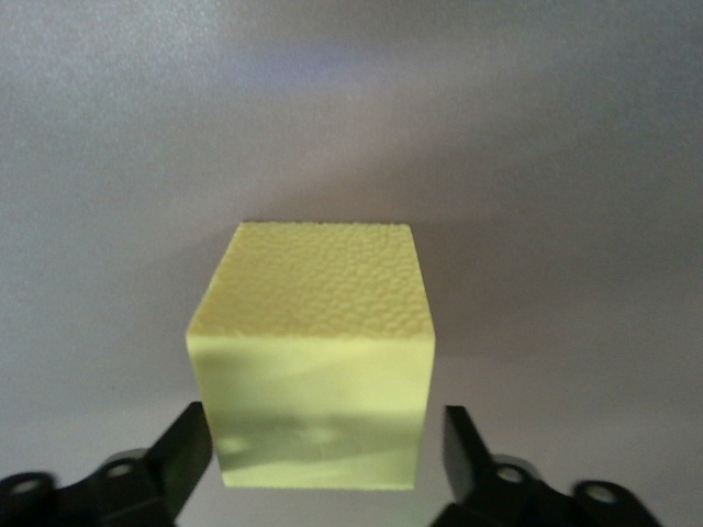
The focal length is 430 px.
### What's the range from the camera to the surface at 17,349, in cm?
18.2 cm, roughly.

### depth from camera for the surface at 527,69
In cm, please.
Estimated at 12.2 cm.

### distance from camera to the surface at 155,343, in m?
I'd say 0.179 m.

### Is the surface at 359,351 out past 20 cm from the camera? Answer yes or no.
No

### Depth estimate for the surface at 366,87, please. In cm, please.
It's roughly 12.5 cm from the lens.

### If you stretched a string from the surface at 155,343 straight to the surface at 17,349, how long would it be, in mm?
About 61 mm, straight-line.

